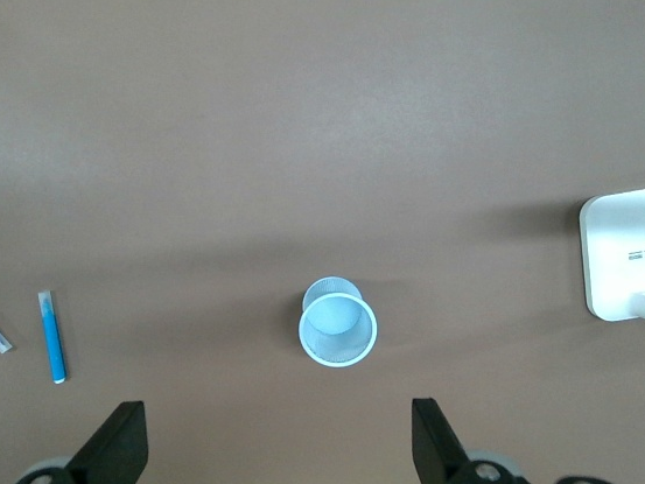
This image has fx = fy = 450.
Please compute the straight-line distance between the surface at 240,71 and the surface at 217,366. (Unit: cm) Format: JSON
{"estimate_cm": 39.8}

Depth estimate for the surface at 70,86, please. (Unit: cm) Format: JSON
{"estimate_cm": 57.0}

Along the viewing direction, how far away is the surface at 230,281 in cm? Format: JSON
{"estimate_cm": 61.0}

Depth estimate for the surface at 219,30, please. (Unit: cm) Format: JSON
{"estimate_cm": 56.3}

